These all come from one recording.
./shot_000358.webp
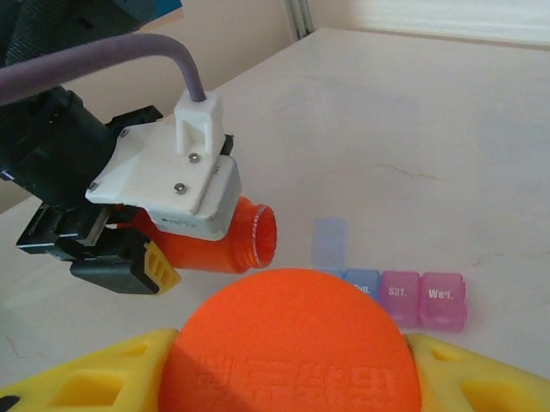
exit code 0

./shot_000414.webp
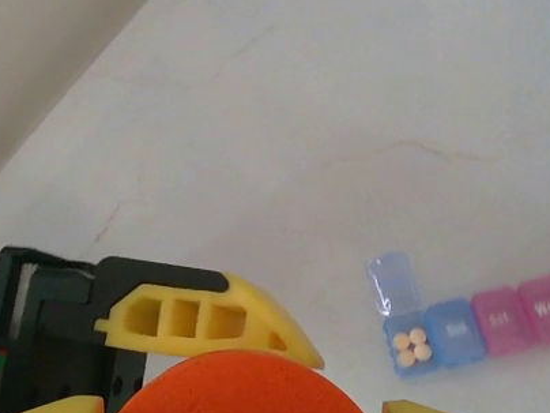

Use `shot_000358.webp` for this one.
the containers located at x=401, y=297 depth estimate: 0.276 m
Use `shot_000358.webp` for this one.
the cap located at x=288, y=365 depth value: 0.075 m
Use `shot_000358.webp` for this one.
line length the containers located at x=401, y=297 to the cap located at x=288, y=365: 0.221 m
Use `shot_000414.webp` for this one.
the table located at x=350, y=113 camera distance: 0.481 m
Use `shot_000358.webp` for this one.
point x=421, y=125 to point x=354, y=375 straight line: 0.439 m
